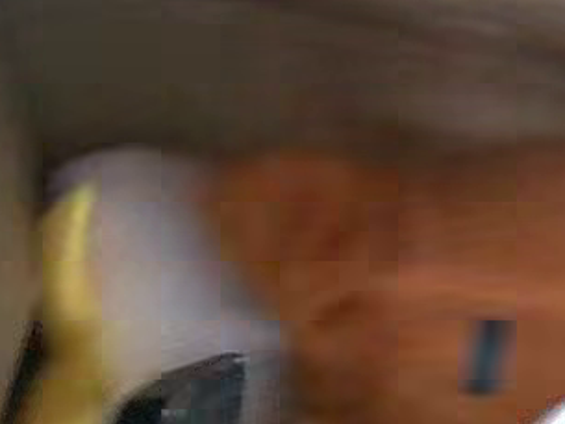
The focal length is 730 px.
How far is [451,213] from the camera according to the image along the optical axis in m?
0.109

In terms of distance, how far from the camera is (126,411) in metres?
0.081

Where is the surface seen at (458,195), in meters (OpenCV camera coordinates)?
(0.027, -0.003, 0.112)

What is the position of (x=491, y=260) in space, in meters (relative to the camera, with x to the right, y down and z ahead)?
(0.031, 0.007, 0.105)

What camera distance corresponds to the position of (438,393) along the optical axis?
0.337ft

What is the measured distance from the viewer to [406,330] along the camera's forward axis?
0.344 ft

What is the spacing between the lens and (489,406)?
102mm

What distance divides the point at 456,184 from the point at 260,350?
0.041 metres

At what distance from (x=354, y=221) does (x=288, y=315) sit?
0.060ft

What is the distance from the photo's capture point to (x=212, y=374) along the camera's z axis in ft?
0.299

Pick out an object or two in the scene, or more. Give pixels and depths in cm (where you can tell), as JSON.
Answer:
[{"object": "white toy", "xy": [149, 282]}, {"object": "brown toy", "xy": [436, 404], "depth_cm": 10.3}]

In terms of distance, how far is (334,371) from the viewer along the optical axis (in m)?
0.108

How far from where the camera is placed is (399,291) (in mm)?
106
